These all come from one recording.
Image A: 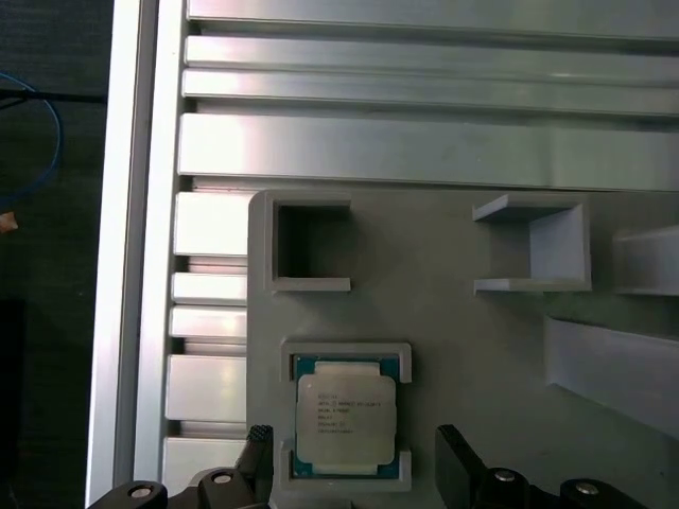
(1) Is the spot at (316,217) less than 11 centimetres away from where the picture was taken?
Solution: nope
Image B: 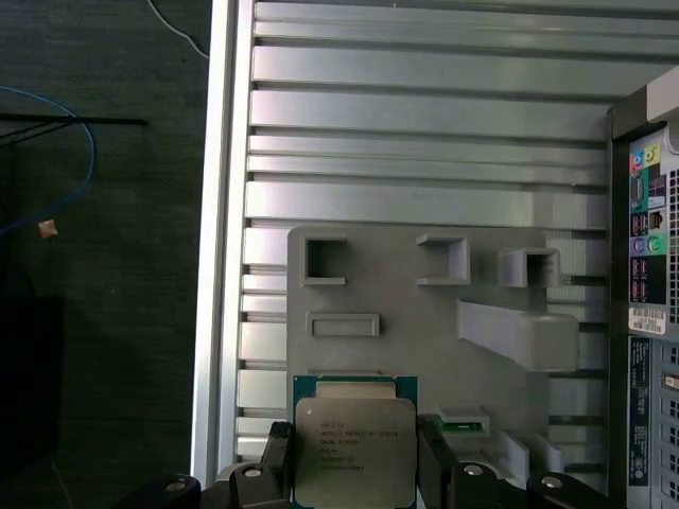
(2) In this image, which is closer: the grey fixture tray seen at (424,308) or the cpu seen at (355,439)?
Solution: the cpu
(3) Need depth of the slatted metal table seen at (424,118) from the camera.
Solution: roughly 36.1 centimetres
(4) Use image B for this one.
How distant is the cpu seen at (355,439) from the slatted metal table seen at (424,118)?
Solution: roughly 29.4 centimetres
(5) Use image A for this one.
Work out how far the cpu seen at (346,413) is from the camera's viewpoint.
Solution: roughly 18.0 centimetres
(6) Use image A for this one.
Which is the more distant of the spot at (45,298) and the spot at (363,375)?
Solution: the spot at (45,298)
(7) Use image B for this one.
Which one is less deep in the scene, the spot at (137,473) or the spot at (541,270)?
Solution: the spot at (541,270)
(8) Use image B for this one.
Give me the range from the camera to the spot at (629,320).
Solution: roughly 33.8 centimetres
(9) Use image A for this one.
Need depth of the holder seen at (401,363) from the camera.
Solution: roughly 18.4 centimetres
